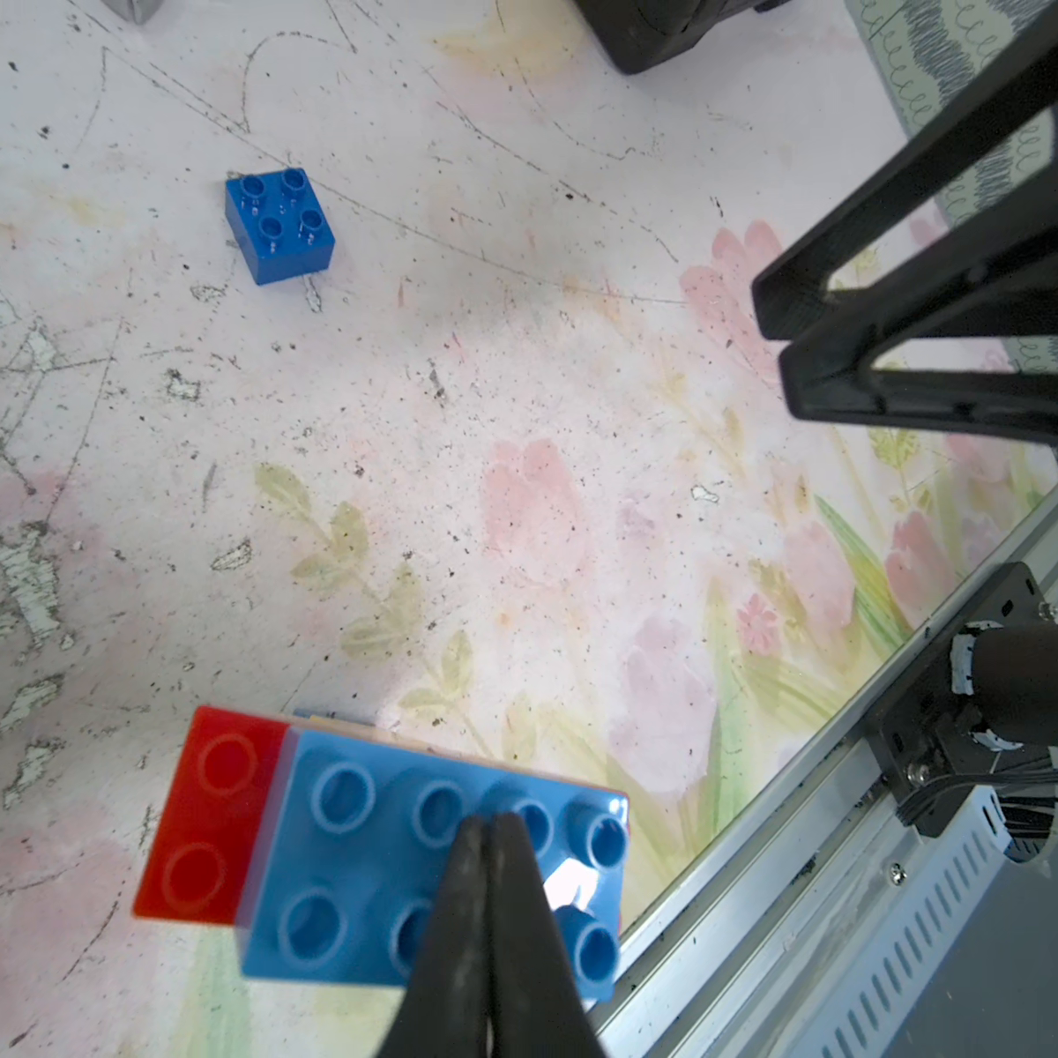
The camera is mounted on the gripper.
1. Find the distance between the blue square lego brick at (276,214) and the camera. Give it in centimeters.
The depth is 22.9 cm.
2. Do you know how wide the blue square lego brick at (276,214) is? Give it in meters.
Somewhere near 0.035 m.
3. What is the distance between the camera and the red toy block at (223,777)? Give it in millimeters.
The red toy block at (223,777) sits about 105 mm away.
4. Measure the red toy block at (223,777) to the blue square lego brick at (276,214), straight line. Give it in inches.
7.9 in
